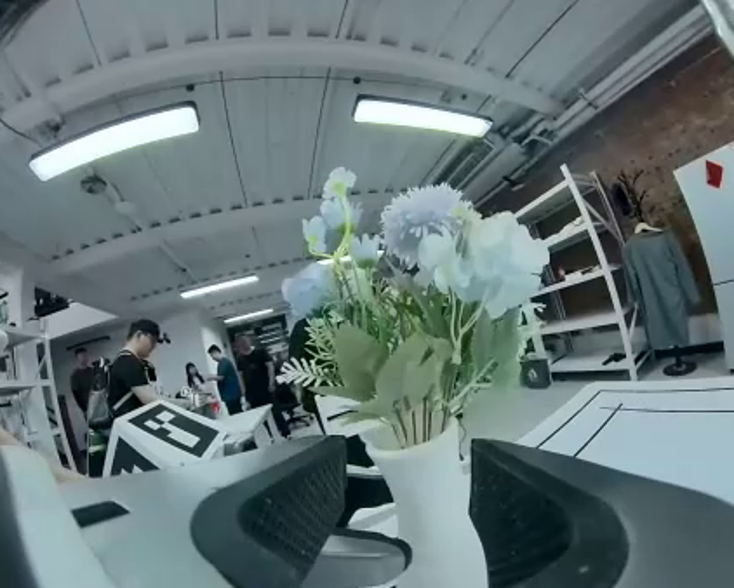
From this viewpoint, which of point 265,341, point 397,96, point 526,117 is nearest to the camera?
point 397,96

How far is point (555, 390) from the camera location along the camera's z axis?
6.724ft

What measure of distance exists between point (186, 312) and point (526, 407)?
5.581m

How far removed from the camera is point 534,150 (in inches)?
96.57

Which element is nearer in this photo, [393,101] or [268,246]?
[393,101]

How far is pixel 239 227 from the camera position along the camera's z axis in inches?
119.03

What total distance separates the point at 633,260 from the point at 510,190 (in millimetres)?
1948

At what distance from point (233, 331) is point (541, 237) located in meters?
5.301

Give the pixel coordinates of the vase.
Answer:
[435, 555]

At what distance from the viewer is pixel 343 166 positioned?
2.686 m

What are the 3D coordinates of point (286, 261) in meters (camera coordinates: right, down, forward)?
(-1.470, -0.587, 4.743)

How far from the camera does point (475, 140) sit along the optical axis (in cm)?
217.7

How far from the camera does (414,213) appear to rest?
0.497 ft

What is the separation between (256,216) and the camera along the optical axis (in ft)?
9.761

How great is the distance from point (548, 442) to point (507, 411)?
87.18 inches

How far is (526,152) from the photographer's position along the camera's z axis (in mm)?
2464

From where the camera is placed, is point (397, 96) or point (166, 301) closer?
point (397, 96)

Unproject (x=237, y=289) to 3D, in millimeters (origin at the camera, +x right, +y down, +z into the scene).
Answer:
(-2330, -94, 4576)
